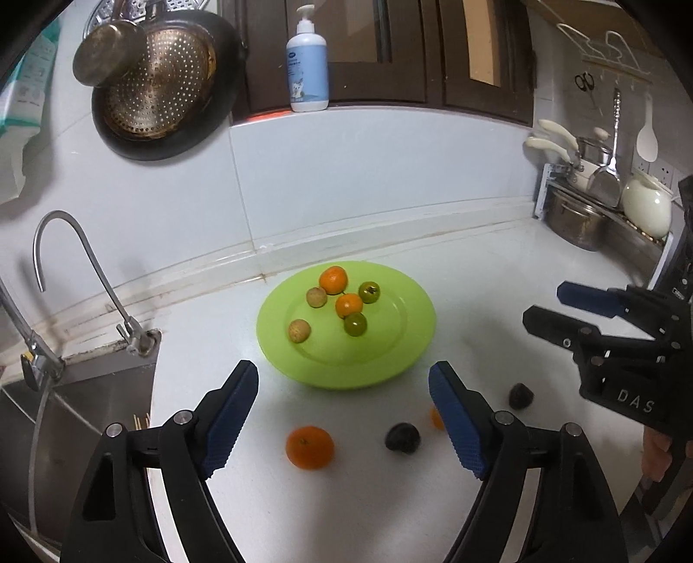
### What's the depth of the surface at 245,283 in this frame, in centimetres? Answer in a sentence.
I'd estimate 42.0 centimeters.

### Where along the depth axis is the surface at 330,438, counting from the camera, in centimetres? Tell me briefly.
Looks like 20.3 centimeters.

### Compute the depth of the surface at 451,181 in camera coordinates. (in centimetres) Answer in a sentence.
The depth is 45.9 centimeters.

